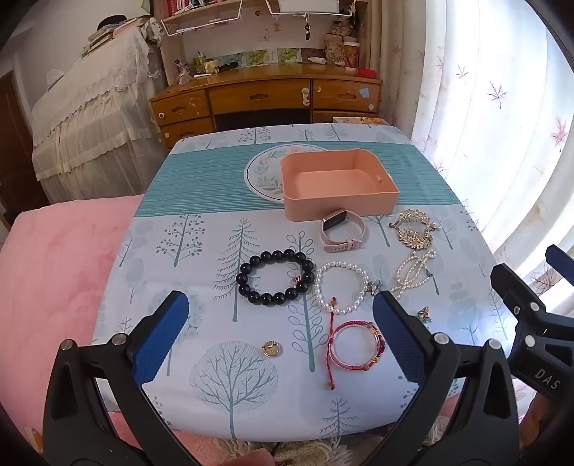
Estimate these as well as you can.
Point to a small gold charm.
(270, 348)
What is the distance between pixel (182, 117) and pixel (422, 243), measured point to point? [cm] Round it. Say it as you would aloud.
one hundred twenty-five centimetres
Where in the image can you see the pink smartwatch?
(340, 232)
distance pixel (415, 105) and pixel (199, 257)
[cm] Round it. Say it as you would aloud.
ninety-eight centimetres
Which sits in front relative to the camera, pixel (365, 156) or the wooden desk near (265, 97)?
pixel (365, 156)
